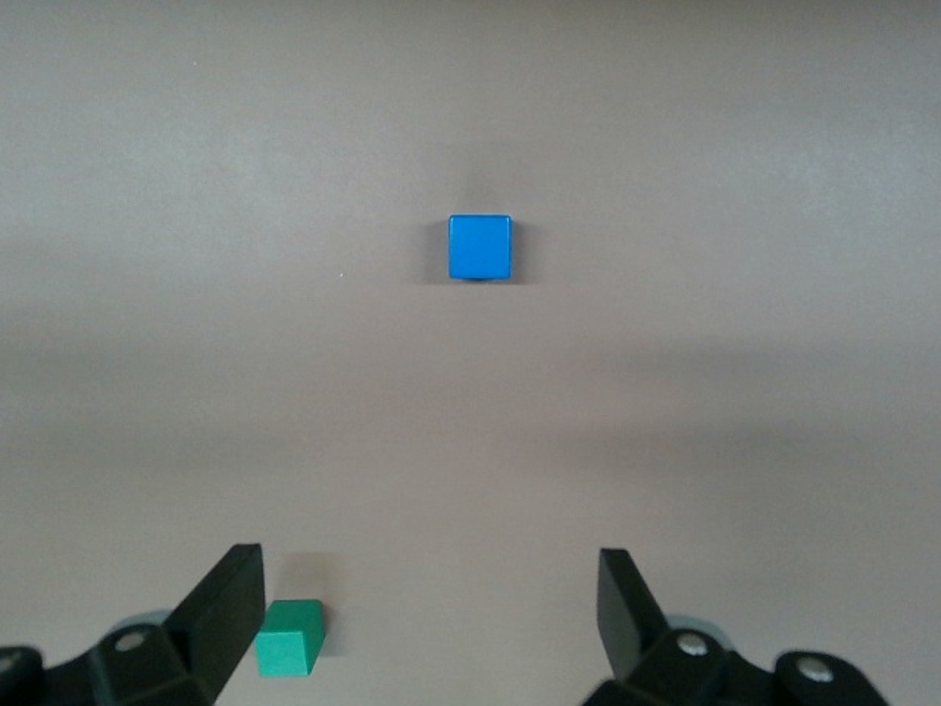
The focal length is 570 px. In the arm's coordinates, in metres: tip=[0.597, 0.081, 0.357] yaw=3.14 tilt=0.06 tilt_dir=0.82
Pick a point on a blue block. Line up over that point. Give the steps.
Blue block: at (478, 239)
Going straight down, the gripper lands at: (475, 356)
Offset right in the picture ≈ 0.005 m
Offset up in the picture ≈ 0.103 m
Picture right, in the arm's axes = (cos(yaw), sin(yaw)) = (cos(3.14), sin(3.14)) = (-1.000, 0.002)
Picture up, in the arm's axes = (-sin(yaw), cos(yaw)) = (-0.002, -1.000)
Move = offset right × picture right + offset up × picture up = 0.005 × (-1.000, 0.002) + 0.103 × (-0.002, -1.000) = (-0.005, -0.103) m
New position = tip + move = (0.597, 0.081) + (-0.005, -0.103) = (0.592, -0.022) m
Distance to move = √((-0.005)² + (-0.103)²) = 0.103 m
Lined up already (within 0.02 m)? 0.103 ≥ 0.02, so no
